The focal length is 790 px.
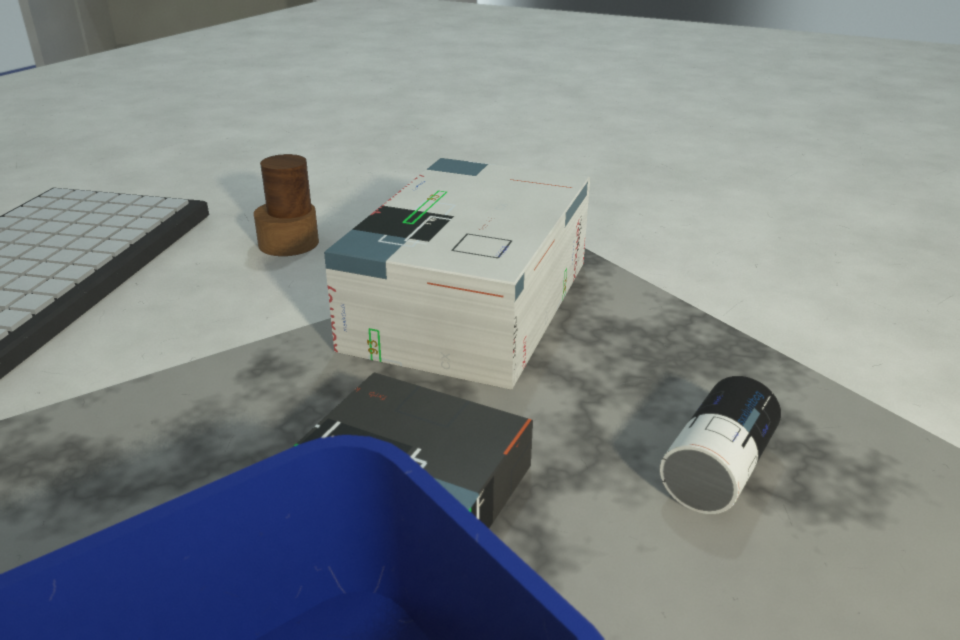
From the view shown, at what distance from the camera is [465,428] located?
0.336 m

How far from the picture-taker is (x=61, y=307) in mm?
454

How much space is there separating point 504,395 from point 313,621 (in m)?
0.158

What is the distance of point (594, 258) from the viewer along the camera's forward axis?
541 mm

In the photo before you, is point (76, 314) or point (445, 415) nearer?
point (445, 415)

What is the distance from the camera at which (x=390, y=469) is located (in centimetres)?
25.4

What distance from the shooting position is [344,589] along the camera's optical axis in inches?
11.43

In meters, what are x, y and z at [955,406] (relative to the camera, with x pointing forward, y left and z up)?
(0.399, -0.239, -0.043)

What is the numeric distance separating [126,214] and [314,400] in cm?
26.0

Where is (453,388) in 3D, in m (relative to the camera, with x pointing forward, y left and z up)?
(0.409, 0.014, -0.035)

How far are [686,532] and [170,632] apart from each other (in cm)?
19.6

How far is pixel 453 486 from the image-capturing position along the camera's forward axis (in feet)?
1.003

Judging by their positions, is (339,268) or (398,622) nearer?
(398,622)

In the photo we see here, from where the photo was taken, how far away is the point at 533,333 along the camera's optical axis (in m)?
0.430

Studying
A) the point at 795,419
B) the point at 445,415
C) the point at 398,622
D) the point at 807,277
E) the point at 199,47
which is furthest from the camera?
the point at 199,47

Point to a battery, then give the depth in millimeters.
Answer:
(721, 445), 320 millimeters

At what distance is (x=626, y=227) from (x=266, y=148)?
356 mm

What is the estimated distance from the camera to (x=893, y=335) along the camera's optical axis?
0.458 metres
